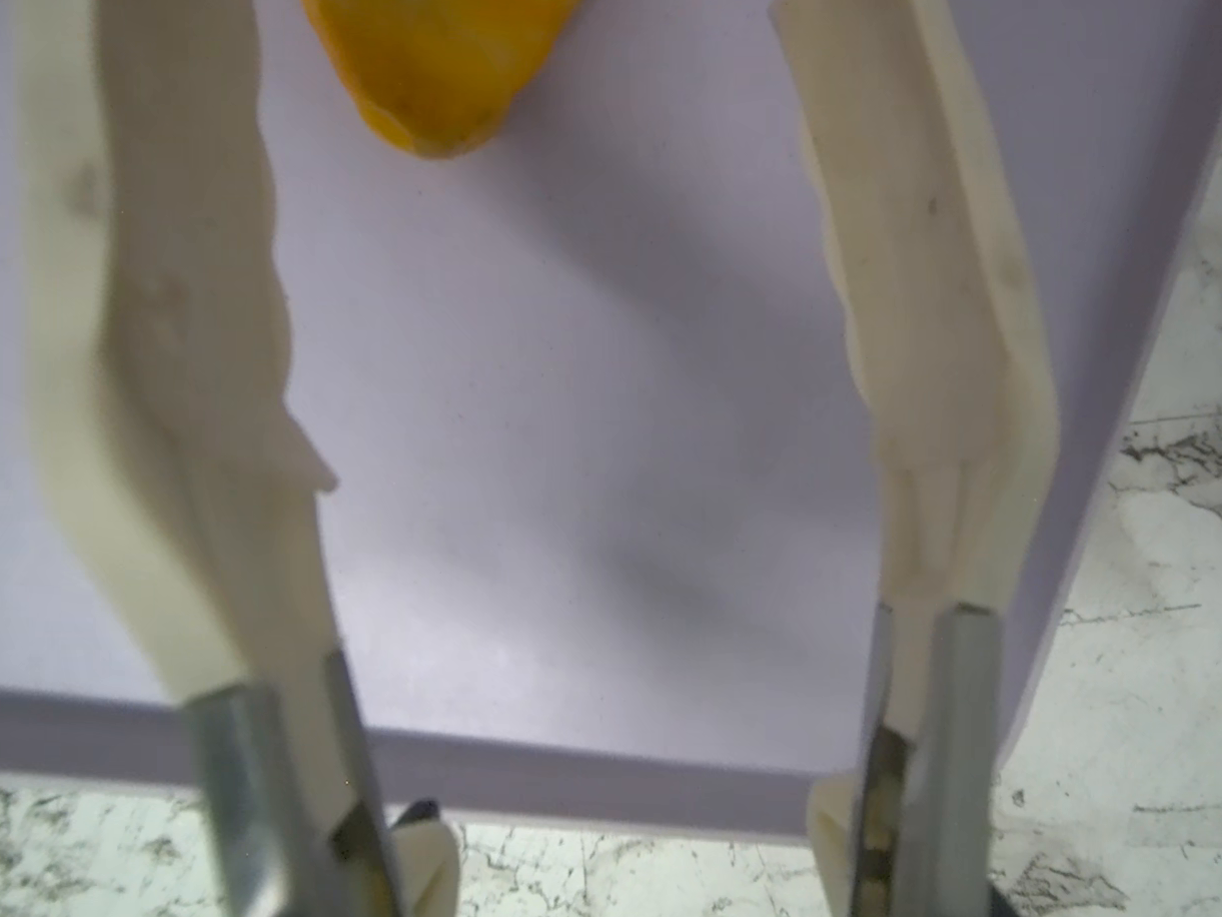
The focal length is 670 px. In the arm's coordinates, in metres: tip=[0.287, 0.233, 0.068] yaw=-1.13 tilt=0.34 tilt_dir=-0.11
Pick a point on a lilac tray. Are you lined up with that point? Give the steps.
Lilac tray: at (577, 408)
Going straight down, the gripper lands at: (622, 663)
Offset right in the image ≈ -0.008 m
Offset up in the image ≈ 0.051 m
Image right, in the arm's axes = (cos(yaw), sin(yaw)) = (cos(-1.13), sin(-1.13)) = (0.427, -0.904)
Image up, in the arm's axes = (-sin(yaw), cos(yaw)) = (0.904, 0.427)
Move = offset right × image right + offset up × image up = -0.008 × (0.427, -0.904) + 0.051 × (0.904, 0.427) = (0.043, 0.029) m
Goal = tip + move = (0.287, 0.233) + (0.043, 0.029) = (0.330, 0.262) m
Distance to move = √(0.043² + 0.029²) = 0.052 m
Lined up (within 0.02 m)? 0.052 ≥ 0.02, so no
